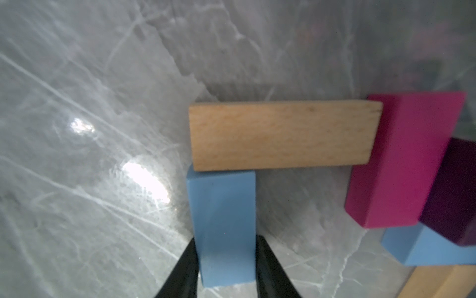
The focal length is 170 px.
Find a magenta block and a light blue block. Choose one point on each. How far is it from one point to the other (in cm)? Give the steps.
Magenta block: at (390, 183), depth ≈ 7.4 cm
Light blue block: at (222, 193), depth ≈ 6.9 cm
Difference across the image ≈ 7.5 cm
Depth difference = 7.4 - 6.9 = 0.5 cm
Distance = √(difference across the image² + depth difference²) = √(7.5² + 0.5²) = 7.5 cm
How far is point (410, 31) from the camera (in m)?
0.069
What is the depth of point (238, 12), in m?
0.062
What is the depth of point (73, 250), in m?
0.088
